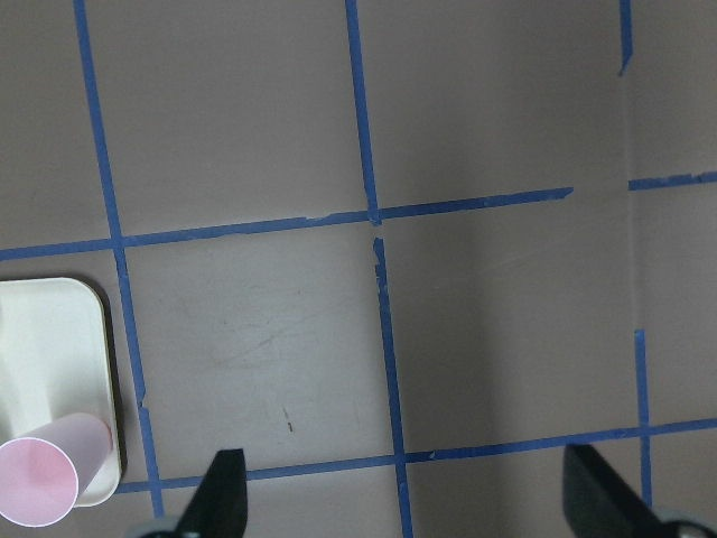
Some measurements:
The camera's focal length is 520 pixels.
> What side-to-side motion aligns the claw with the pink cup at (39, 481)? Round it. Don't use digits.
left by thirty centimetres
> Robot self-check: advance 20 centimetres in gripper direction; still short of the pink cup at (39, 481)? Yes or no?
yes
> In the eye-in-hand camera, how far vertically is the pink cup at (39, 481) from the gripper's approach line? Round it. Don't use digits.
down by sixteen centimetres
